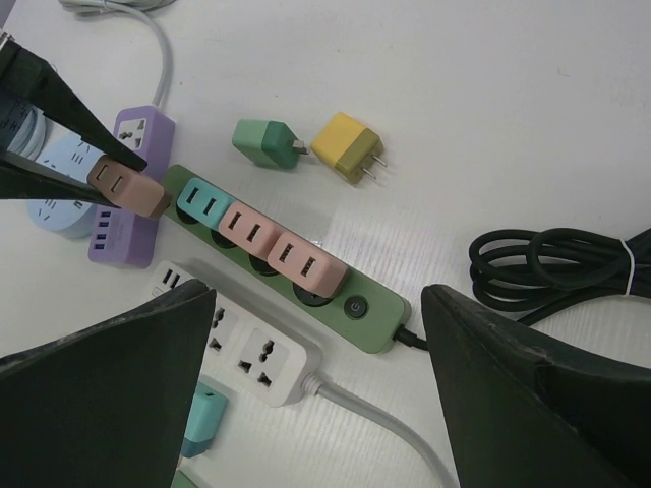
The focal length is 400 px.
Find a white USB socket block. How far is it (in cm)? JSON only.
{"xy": [270, 360], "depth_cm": 28.6}
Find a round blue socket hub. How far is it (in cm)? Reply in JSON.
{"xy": [68, 157], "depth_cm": 41.1}
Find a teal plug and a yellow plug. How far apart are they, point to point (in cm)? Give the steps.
Teal plug: pixel (265, 141), depth ≈ 32.0 cm
Yellow plug: pixel (347, 146), depth ≈ 31.2 cm
Offset in the image plane ≈ 6.5 cm
Depth offset = 32.0 - 31.2 = 0.8 cm
Straight-line distance = √(offset in the image plane² + depth offset²) = √(6.5² + 0.8²) = 6.5 cm
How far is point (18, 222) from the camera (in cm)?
45.6
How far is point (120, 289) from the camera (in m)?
0.384
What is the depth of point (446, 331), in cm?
12.2
